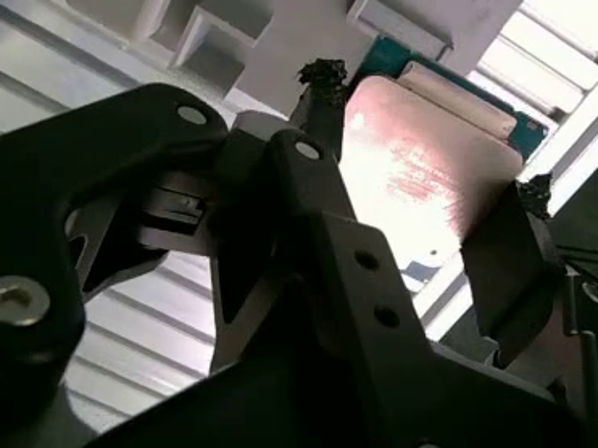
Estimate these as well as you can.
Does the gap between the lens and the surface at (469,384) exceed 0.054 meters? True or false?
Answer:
true
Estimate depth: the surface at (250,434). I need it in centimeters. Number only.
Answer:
6.7
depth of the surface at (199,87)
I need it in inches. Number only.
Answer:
15.2
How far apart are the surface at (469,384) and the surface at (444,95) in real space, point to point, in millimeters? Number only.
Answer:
72
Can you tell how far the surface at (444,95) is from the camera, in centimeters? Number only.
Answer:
13.4
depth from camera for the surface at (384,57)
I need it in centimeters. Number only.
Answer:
13.1
